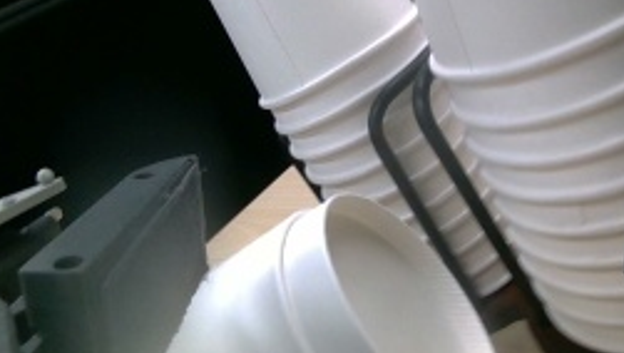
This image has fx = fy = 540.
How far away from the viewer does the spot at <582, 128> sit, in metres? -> It's roughly 0.144 metres from the lens.
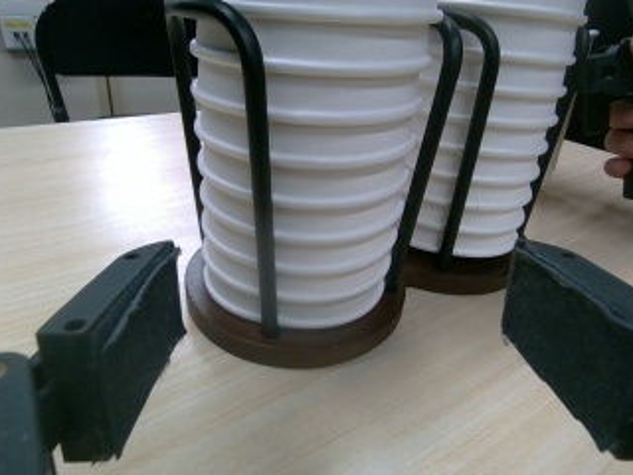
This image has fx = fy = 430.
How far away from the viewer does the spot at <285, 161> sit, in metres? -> It's roughly 0.139 metres from the lens.
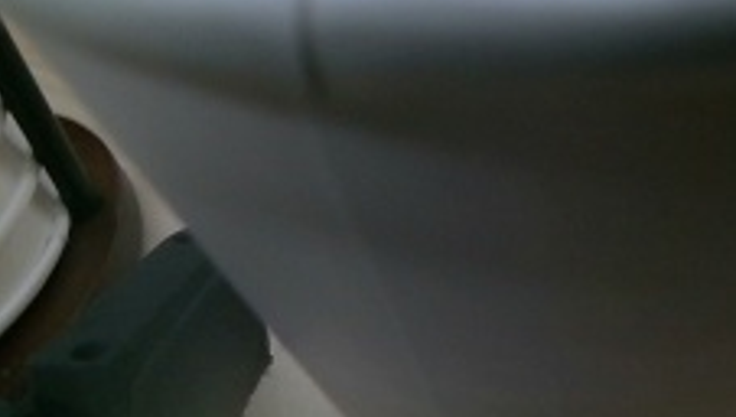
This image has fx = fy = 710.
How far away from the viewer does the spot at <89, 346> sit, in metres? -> It's roughly 0.069 metres from the lens.
